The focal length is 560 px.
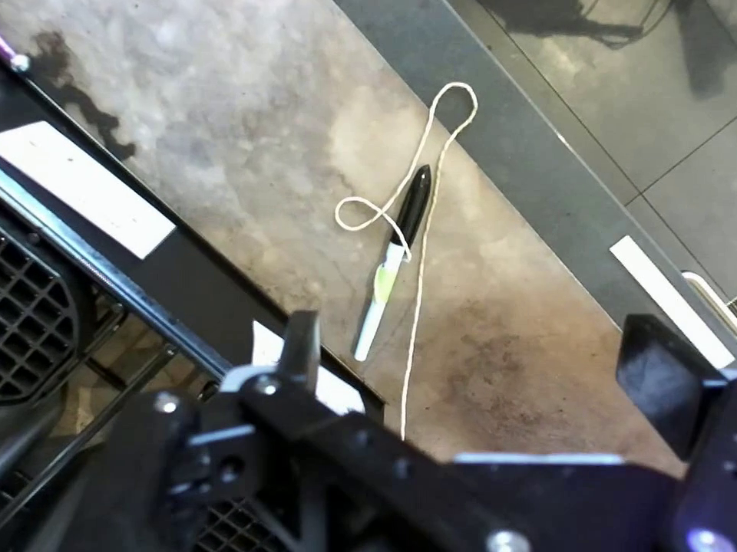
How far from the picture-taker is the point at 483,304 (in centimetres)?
39.1

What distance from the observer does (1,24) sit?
335 mm

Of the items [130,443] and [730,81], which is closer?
[130,443]

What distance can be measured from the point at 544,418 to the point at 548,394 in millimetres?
22

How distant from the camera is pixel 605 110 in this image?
119.4 cm

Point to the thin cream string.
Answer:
[418,299]

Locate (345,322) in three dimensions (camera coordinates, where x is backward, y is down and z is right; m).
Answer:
(-0.401, 0.033, -0.016)

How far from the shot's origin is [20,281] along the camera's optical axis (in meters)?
0.280

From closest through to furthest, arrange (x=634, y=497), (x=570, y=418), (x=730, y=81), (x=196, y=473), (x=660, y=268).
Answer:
(x=634, y=497) → (x=196, y=473) → (x=660, y=268) → (x=570, y=418) → (x=730, y=81)

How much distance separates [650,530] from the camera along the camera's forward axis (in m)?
0.081

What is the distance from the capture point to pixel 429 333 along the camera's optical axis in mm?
401

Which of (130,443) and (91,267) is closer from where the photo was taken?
(130,443)

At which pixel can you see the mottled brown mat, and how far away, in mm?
(261, 146), 357 mm

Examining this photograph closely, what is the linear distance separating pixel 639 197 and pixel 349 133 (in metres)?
1.103

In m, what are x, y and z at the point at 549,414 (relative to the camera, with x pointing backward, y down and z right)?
(-0.423, 0.104, 0.136)

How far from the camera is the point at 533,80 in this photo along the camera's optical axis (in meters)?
1.174

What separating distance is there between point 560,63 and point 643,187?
337 millimetres

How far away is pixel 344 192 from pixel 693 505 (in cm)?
30.9

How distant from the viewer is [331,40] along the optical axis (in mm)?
333
